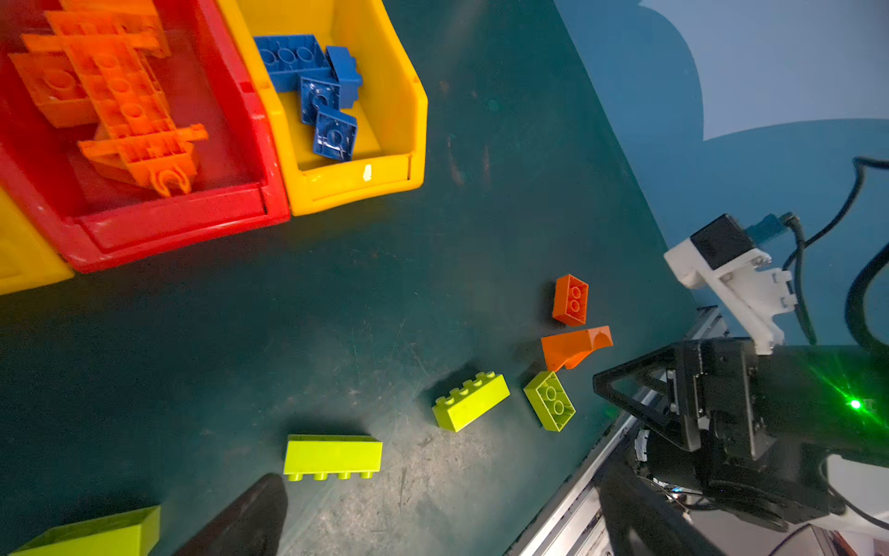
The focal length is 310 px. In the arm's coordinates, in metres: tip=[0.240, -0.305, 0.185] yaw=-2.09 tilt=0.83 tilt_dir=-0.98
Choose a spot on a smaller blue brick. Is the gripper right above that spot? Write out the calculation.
Smaller blue brick: pixel (334, 126)
Going straight down, the gripper lands at: (338, 425)
Offset right in the image: about -0.026 m
Offset up in the image: about 0.219 m
Image right, in the arm's axes = (cos(yaw), sin(yaw)) = (cos(-2.09), sin(-2.09)) = (-0.496, -0.868)
Image up, in the arm's axes = (-sin(yaw), cos(yaw)) = (0.868, -0.496)
Move = offset right * image right + offset up * image up = -0.026 * (-0.496, -0.868) + 0.219 * (0.868, -0.496) = (0.203, -0.086) m
New position = tip + move = (0.240, -0.305) + (0.203, -0.086) = (0.443, -0.391) m
Distance to move = sqrt(0.203^2 + (-0.086)^2) = 0.220 m
Lined up (within 0.02 m)? 0.220 >= 0.02, so no
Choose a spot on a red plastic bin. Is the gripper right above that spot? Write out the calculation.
Red plastic bin: pixel (106, 223)
Going straight down, the gripper lands at: (338, 425)
Offset right in the image: about -0.138 m
Offset up in the image: about 0.108 m
Image right, in the arm's axes = (cos(yaw), sin(yaw)) = (cos(-2.09), sin(-2.09)) = (-0.496, -0.868)
Image up, in the arm's axes = (-sin(yaw), cos(yaw)) = (0.868, -0.496)
Move = offset right * image right + offset up * image up = -0.138 * (-0.496, -0.868) + 0.108 * (0.868, -0.496) = (0.162, 0.066) m
New position = tip + move = (0.240, -0.305) + (0.162, 0.066) = (0.402, -0.239) m
Distance to move = sqrt(0.162^2 + 0.066^2) = 0.175 m
Lined up (within 0.02 m)? 0.175 >= 0.02, so no
